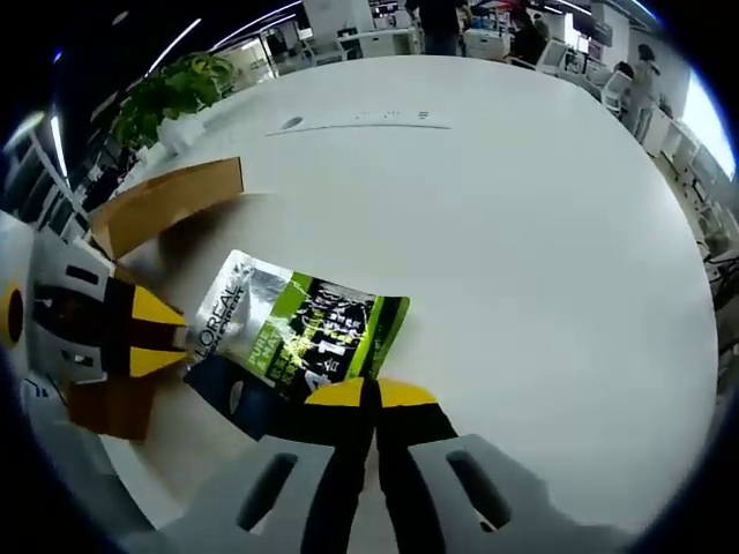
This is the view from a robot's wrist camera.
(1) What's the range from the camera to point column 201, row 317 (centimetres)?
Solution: 16.2
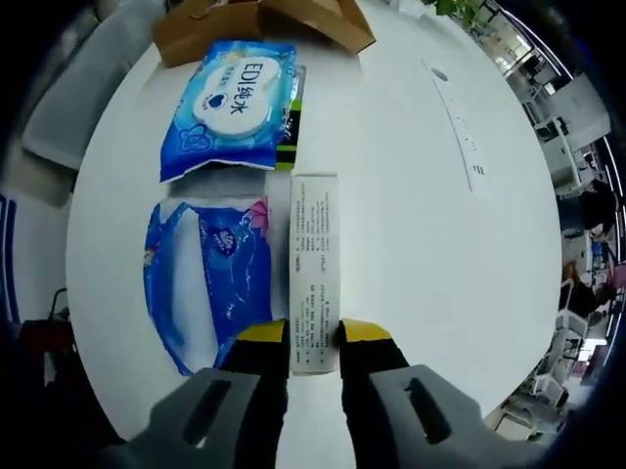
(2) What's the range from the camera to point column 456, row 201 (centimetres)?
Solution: 20.3
